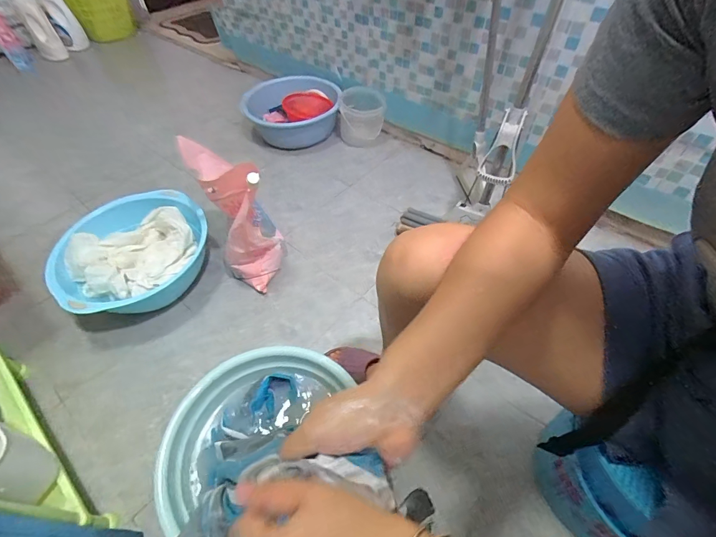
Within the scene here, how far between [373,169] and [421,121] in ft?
0.768

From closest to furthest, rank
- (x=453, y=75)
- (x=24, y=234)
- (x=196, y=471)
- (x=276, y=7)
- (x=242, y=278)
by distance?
(x=196, y=471) < (x=242, y=278) < (x=453, y=75) < (x=24, y=234) < (x=276, y=7)

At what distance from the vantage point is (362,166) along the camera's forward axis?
4.167 feet

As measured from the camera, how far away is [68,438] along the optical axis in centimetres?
72.6

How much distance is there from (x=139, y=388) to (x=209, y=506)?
0.427 m

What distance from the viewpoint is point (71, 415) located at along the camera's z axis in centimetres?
74.7

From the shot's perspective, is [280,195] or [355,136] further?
[355,136]

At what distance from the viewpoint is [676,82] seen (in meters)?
0.213

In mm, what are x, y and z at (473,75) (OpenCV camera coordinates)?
(324, -544, 1027)

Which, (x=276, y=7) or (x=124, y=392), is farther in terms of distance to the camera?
(x=276, y=7)

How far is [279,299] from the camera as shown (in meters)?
0.910

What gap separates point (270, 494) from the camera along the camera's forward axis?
254 mm

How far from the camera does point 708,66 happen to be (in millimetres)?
200

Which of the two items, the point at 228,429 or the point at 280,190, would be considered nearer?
the point at 228,429

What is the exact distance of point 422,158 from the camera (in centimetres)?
126.6

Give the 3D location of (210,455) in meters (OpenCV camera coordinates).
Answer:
(-0.256, 0.323, 0.634)

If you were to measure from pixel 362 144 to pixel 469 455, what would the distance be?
3.396 ft

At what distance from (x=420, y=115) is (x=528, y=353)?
3.434 ft

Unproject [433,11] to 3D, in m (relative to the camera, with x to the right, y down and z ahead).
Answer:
(0.210, -0.717, 1.020)

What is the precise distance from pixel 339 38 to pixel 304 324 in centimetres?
100.6

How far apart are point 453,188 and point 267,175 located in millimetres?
623

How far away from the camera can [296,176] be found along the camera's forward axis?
4.070ft

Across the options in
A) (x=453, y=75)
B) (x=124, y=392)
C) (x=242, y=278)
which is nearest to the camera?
(x=124, y=392)
